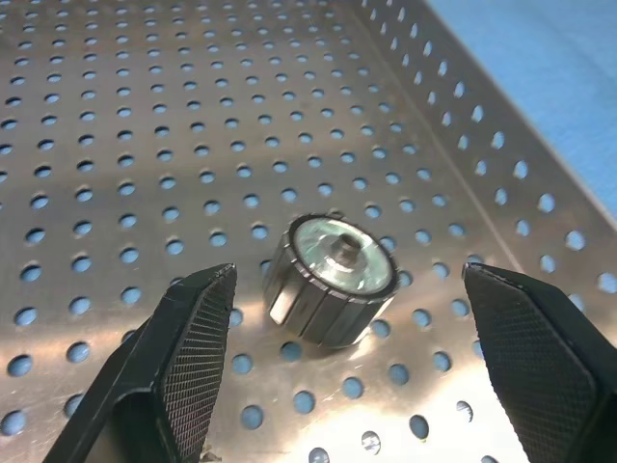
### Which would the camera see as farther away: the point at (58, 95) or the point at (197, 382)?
point at (58, 95)

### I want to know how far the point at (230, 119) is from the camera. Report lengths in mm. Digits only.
213

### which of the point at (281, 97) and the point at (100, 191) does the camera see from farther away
point at (281, 97)

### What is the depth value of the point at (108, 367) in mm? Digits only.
62

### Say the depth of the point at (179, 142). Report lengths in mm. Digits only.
198

